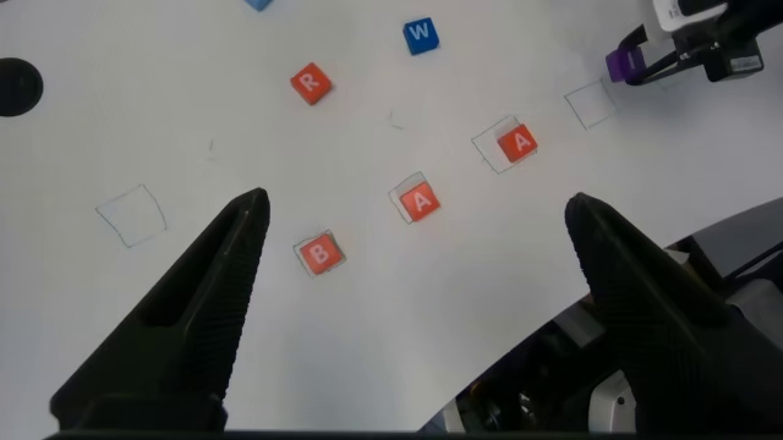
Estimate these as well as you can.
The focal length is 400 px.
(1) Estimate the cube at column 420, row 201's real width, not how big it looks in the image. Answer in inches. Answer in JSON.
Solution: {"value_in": 1.3}
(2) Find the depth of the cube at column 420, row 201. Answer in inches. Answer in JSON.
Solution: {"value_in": 15.6}
